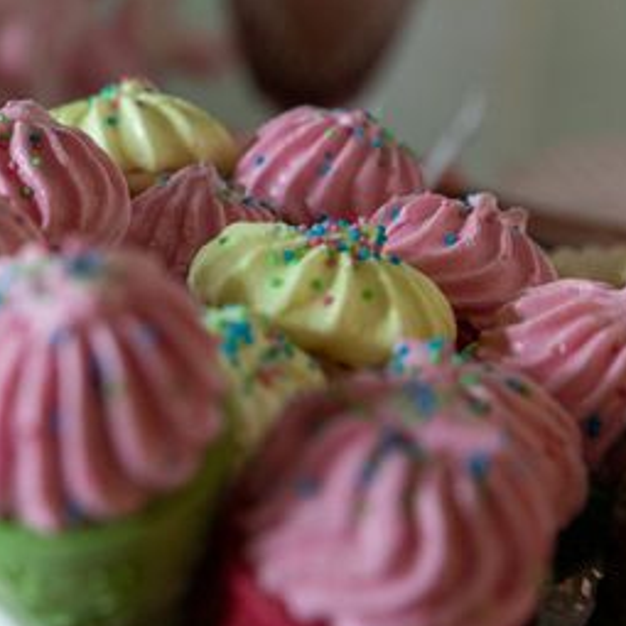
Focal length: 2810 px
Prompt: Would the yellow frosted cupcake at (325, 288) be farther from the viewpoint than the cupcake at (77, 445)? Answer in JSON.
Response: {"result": true}

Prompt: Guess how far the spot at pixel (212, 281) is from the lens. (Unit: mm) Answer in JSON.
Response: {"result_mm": 531}

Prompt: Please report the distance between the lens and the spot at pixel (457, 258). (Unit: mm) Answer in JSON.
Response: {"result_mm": 551}

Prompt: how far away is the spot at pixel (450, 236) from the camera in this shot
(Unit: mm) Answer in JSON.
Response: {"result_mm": 556}

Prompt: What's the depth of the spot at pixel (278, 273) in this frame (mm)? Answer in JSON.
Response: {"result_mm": 524}

